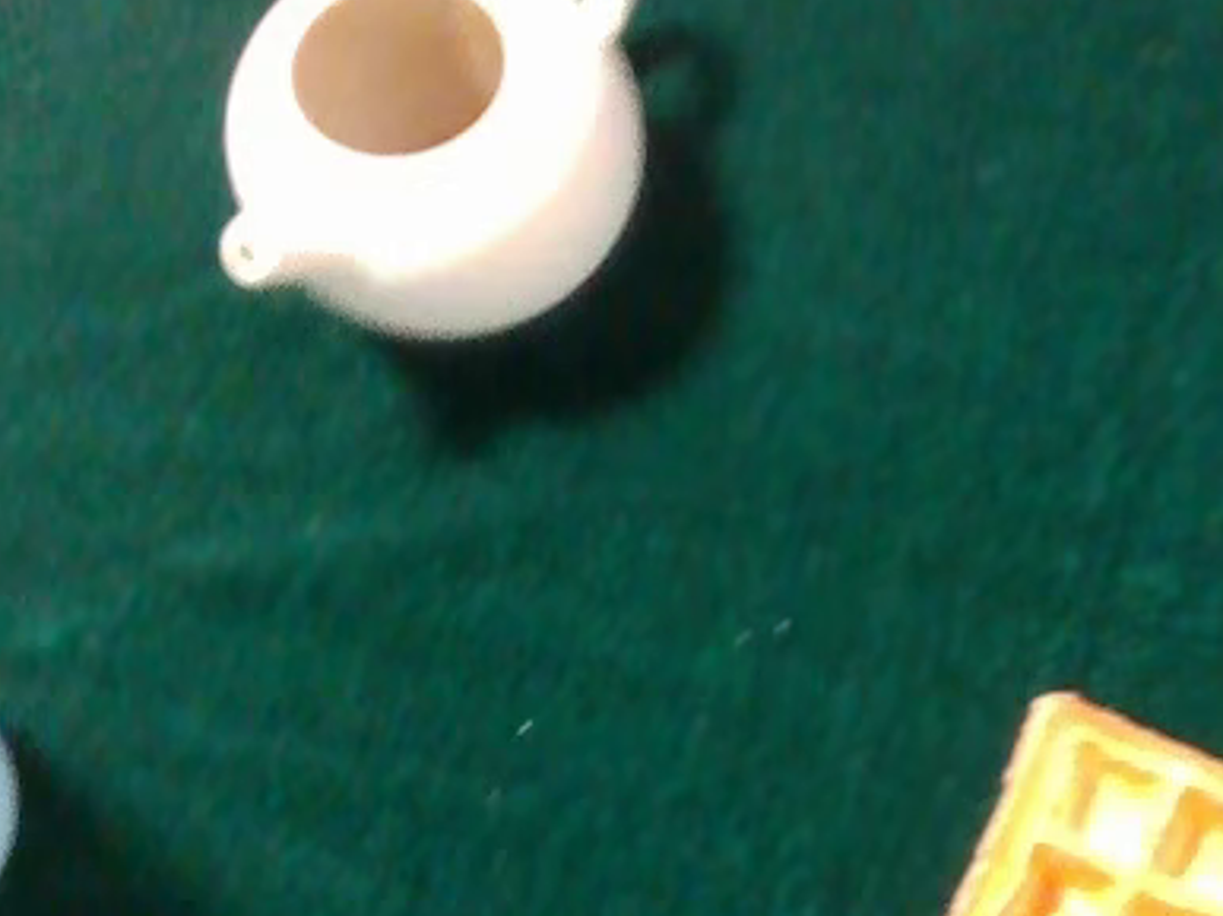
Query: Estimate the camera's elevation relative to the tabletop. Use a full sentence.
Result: The camera is 0.398 m above the tabletop.
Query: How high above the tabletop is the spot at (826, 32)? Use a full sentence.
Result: The spot at (826, 32) is 0.000 m above the tabletop.
